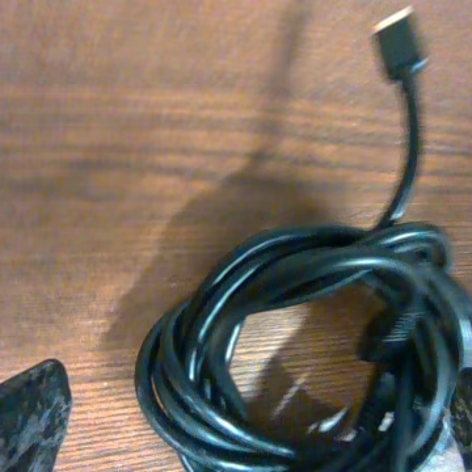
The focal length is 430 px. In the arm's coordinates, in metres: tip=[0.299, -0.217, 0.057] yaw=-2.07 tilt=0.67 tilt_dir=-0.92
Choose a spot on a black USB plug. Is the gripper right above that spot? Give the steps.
Black USB plug: pixel (401, 50)
Going straight down, the gripper lands at: (221, 359)
Gap right in the image ≈ 0.057 m
Gap up in the image ≈ 0.108 m
Image right, in the arm's axes = (cos(yaw), sin(yaw)) = (cos(-2.07), sin(-2.07)) = (-0.479, -0.878)
Image up, in the arm's axes = (-sin(yaw), cos(yaw)) = (0.878, -0.479)
Move = gap right · image right + gap up · image up = 0.057 · (-0.479, -0.878) + 0.108 · (0.878, -0.479) = (0.068, -0.102) m
New position = tip + move = (0.299, -0.217) + (0.068, -0.102) = (0.367, -0.319) m
Distance to move = √(0.068² + (-0.102)²) = 0.123 m
Lined up (within 0.02 m)? 0.123 ≥ 0.02, so no
